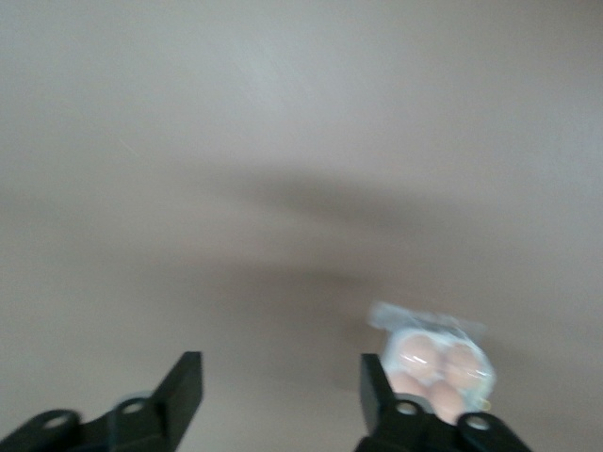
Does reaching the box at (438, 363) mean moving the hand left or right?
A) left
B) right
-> B
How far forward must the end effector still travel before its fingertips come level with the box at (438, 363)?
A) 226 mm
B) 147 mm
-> A
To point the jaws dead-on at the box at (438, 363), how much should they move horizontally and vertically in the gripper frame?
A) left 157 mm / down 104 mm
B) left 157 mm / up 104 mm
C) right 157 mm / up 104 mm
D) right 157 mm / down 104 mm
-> D
